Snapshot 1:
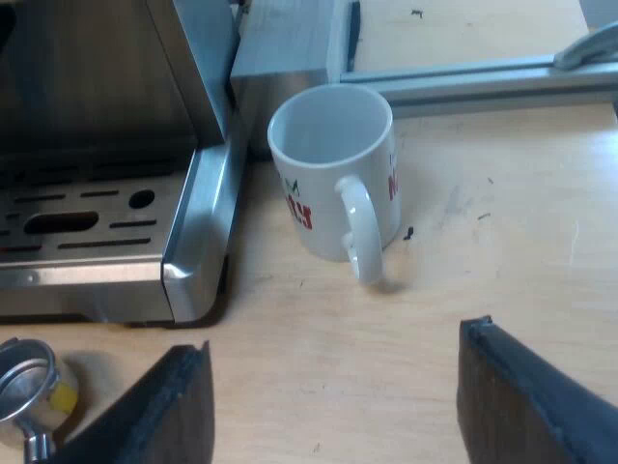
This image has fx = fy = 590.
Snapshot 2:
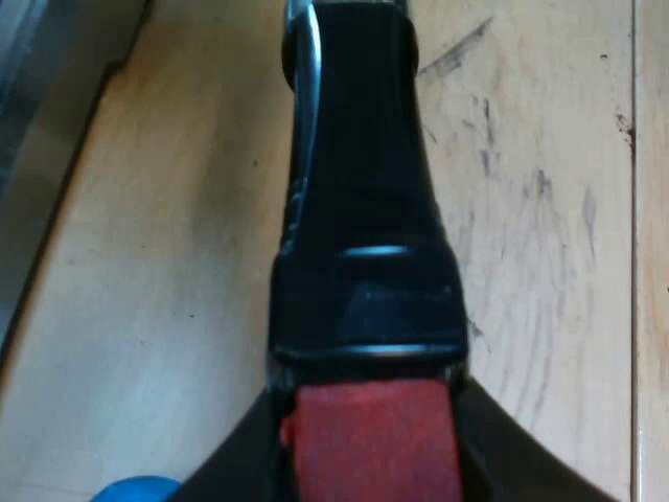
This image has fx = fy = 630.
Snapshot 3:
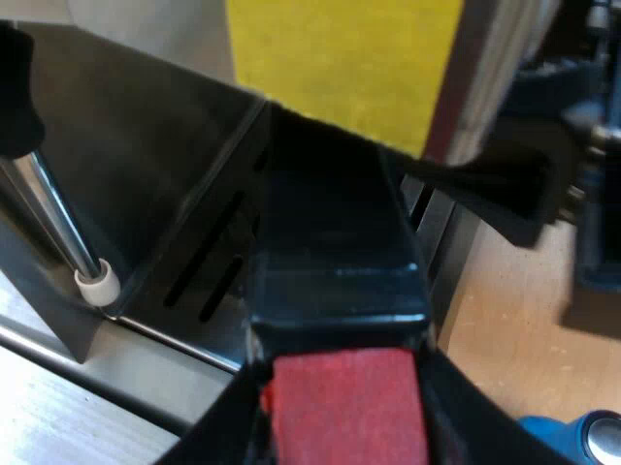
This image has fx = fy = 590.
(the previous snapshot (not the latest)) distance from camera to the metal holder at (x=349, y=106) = 10 cm
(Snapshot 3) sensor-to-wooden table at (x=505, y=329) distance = 31 cm
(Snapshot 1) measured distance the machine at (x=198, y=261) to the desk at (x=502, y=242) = 21 cm
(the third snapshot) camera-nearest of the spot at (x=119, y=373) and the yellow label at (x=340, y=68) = The yellow label at (x=340, y=68)
